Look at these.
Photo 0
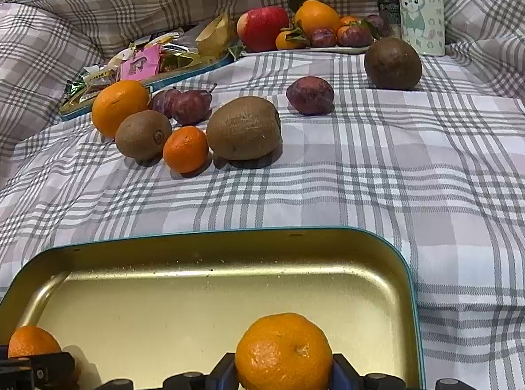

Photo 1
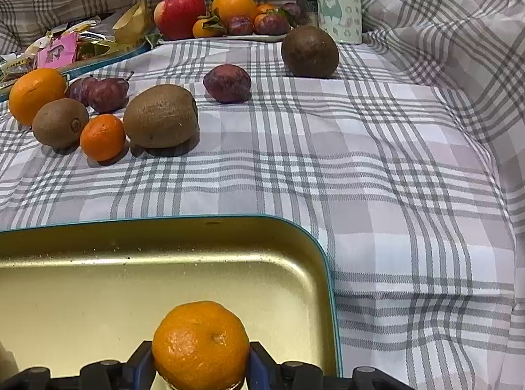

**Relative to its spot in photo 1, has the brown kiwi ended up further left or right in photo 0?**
Right.

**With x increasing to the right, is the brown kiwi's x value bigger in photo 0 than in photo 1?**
Yes.

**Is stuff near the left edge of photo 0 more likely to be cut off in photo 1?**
Yes.

